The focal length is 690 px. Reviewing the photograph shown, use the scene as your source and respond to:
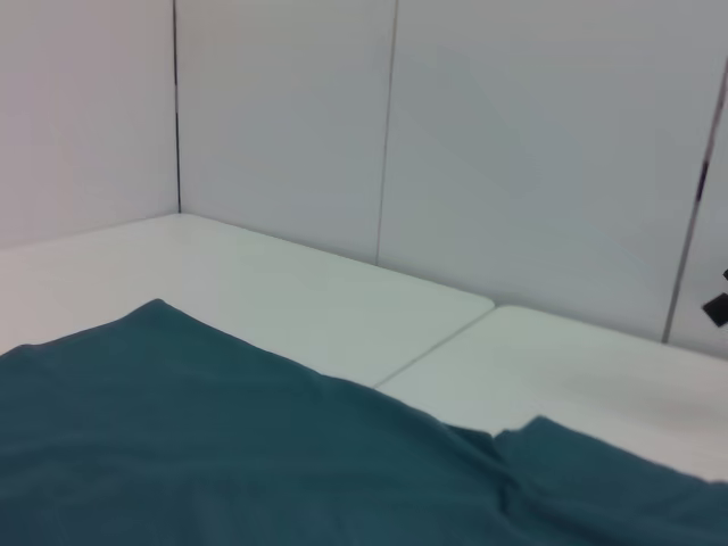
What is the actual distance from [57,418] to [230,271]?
383 millimetres

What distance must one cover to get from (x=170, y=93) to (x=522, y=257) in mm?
612

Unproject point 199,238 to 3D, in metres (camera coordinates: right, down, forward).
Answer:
(-0.235, -0.059, 1.039)

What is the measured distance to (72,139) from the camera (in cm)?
97.4

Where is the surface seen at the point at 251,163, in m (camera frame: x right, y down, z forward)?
(-0.160, -0.175, 1.060)

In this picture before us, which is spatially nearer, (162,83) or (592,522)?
(592,522)

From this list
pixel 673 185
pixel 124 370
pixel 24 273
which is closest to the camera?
pixel 124 370

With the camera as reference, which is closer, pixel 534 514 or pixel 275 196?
pixel 534 514

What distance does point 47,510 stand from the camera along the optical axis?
452 millimetres

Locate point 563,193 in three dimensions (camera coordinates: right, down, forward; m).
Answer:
(0.239, -0.097, 0.802)

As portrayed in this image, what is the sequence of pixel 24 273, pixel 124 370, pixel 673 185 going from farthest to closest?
pixel 24 273
pixel 673 185
pixel 124 370

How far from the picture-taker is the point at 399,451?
1.736 ft

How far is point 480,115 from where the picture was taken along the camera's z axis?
33.01 inches

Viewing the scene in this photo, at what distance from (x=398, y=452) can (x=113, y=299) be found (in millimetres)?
427

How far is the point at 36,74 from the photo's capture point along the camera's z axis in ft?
2.984

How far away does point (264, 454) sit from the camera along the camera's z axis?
20.44 inches

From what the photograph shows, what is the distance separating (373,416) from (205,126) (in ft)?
2.224

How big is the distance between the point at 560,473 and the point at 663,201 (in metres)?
0.364

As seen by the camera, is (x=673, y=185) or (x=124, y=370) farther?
(x=673, y=185)

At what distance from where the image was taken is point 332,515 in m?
0.458

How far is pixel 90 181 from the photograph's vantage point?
1014mm

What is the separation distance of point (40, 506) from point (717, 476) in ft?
1.590

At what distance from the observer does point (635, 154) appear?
750mm
